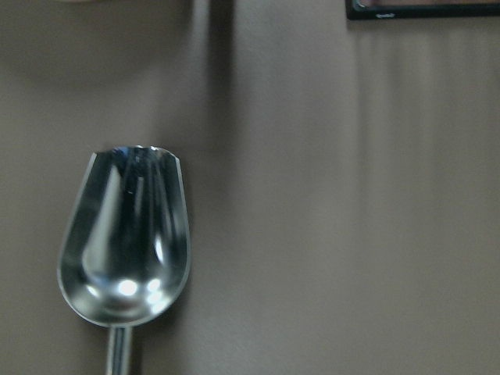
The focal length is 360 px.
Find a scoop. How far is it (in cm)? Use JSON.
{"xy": [126, 251], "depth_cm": 29.2}
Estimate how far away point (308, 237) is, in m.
0.329
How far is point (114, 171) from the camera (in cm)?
29.9
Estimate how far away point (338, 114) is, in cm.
33.7
